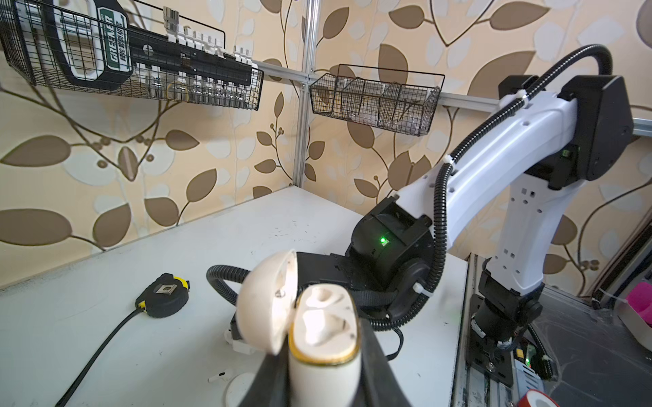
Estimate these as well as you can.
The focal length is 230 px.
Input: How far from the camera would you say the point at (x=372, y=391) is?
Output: About 6.2 cm.
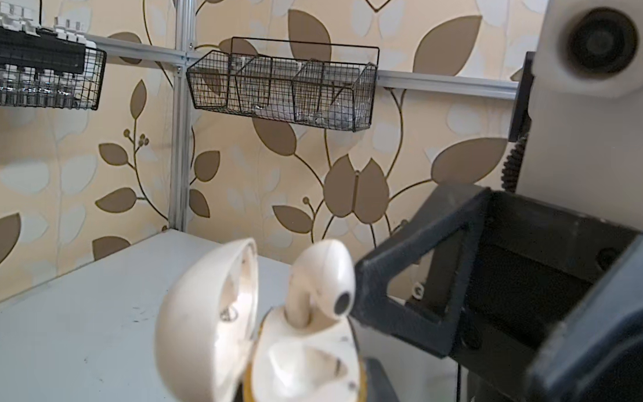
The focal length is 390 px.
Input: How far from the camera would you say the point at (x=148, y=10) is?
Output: About 82.0 cm.
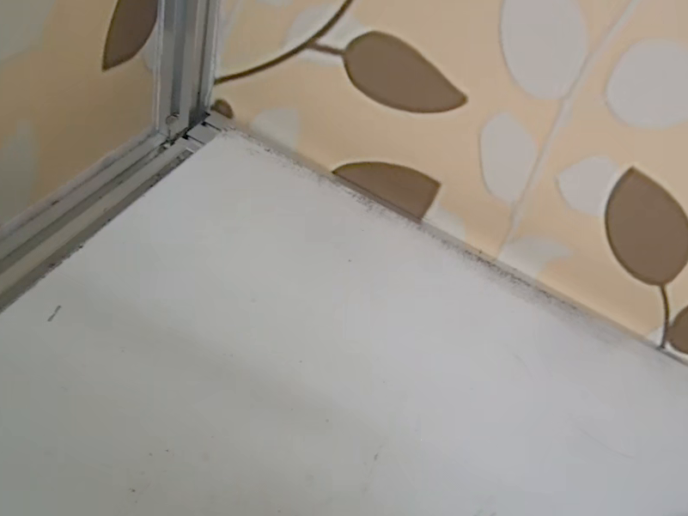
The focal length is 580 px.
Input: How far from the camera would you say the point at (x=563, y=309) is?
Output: About 51.2 cm.
